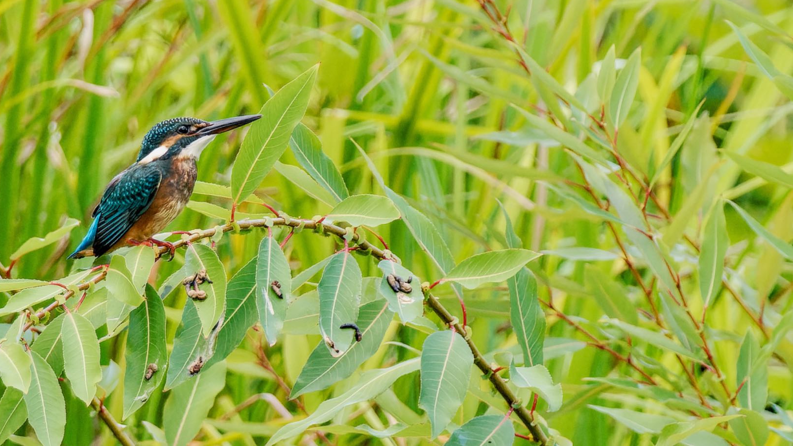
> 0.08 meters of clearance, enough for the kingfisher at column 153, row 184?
Yes
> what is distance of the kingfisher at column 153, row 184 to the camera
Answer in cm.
The kingfisher at column 153, row 184 sits about 100.2 centimeters away.
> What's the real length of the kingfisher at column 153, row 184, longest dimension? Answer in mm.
I'd say 161 millimeters.
